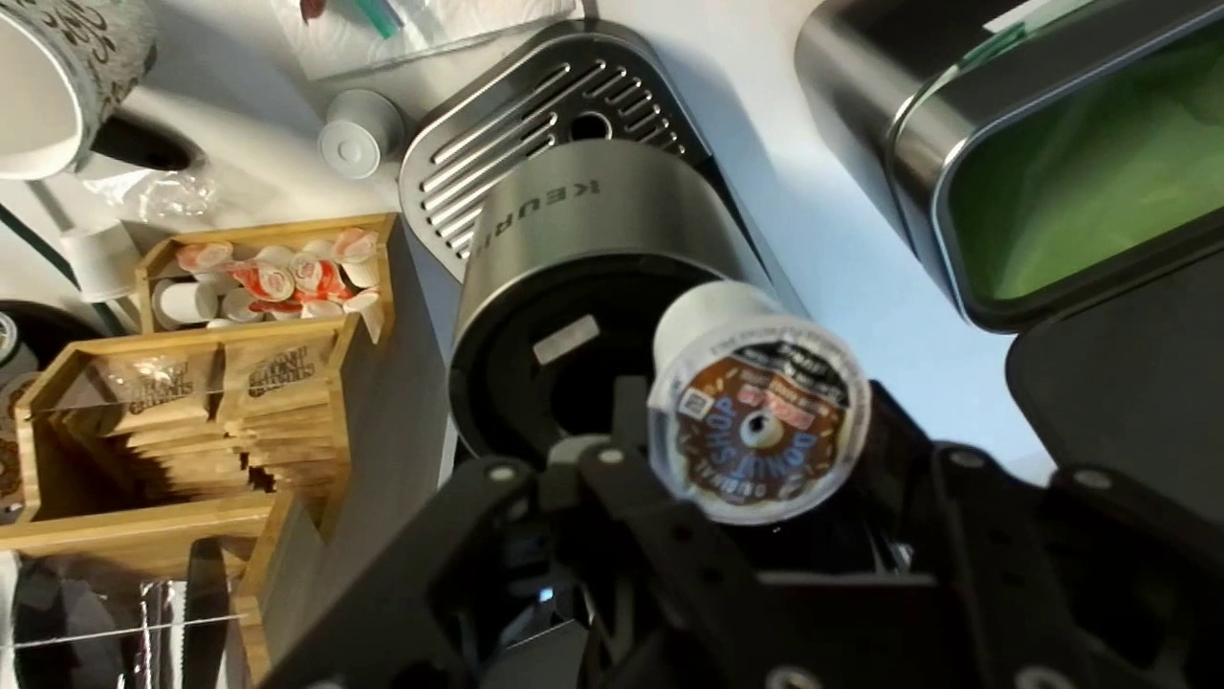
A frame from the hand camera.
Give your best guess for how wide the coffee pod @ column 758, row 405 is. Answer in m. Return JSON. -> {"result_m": 0.047}
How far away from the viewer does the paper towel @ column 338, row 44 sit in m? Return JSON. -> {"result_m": 0.437}
